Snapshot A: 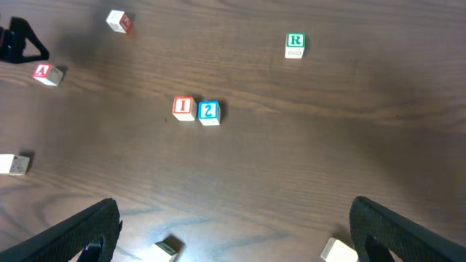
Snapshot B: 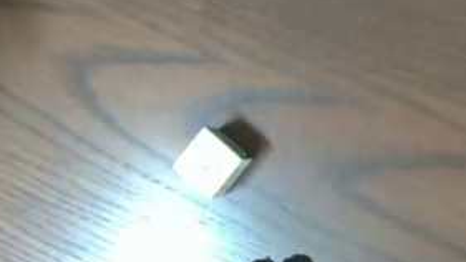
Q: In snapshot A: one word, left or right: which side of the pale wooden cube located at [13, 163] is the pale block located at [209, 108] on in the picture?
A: right
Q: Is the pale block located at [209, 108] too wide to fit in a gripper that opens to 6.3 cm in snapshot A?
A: no
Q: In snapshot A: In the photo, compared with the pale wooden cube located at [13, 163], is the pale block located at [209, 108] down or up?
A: up
